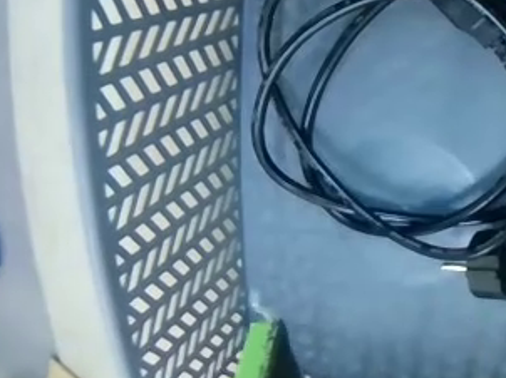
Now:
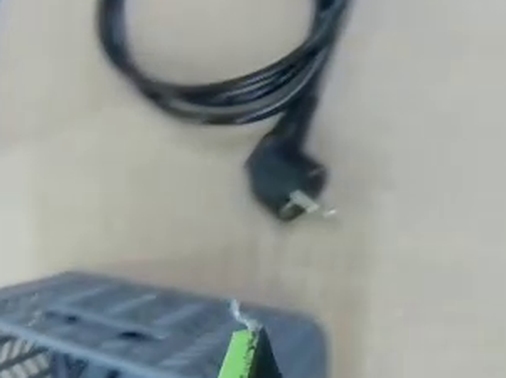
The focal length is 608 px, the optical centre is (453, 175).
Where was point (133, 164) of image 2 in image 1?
out of view
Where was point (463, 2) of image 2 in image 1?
out of view
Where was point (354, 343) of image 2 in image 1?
out of view
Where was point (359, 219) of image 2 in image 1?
out of view
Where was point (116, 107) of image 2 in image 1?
out of view
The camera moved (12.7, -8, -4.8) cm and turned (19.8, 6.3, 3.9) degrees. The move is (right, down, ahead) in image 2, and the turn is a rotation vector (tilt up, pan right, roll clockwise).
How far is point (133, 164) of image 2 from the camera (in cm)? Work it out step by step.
Match in image 1: out of view, so can't triangulate
Estimated depth ≈ 33.9 cm
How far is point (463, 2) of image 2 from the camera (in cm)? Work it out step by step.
Match in image 1: out of view, so can't triangulate
Estimated depth ≈ 31.8 cm
